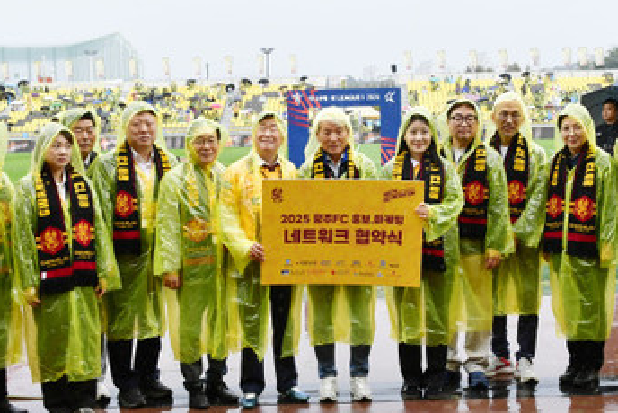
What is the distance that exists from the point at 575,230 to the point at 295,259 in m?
1.61

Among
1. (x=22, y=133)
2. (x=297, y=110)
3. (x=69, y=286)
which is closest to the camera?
(x=69, y=286)

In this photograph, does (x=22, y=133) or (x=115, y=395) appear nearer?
(x=115, y=395)

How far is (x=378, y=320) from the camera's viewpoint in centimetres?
742

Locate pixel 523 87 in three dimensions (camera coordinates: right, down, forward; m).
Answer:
(10.50, -5.84, 42.14)

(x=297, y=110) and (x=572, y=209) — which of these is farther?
(x=297, y=110)

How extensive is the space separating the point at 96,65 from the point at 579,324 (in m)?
76.9

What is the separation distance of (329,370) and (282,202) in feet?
3.32

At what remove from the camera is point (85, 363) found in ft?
15.4

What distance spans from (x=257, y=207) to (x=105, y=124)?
35.0 meters

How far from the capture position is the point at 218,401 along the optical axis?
5038 millimetres

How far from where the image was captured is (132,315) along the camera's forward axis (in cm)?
502

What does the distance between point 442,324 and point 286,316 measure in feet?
2.92

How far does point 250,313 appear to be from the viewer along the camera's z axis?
16.2ft

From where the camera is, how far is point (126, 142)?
5.13 m

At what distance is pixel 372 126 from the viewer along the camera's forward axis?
36.2 m

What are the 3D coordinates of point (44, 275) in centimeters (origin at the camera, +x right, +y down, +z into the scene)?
(-136, 35, 461)

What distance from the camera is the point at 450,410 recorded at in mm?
4725

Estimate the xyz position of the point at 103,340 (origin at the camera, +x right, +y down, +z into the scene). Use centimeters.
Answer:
(-127, 83, 553)

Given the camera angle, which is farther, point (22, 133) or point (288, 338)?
point (22, 133)

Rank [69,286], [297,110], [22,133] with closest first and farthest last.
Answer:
1. [69,286]
2. [297,110]
3. [22,133]

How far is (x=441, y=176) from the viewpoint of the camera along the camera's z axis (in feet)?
16.0

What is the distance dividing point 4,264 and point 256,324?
139cm
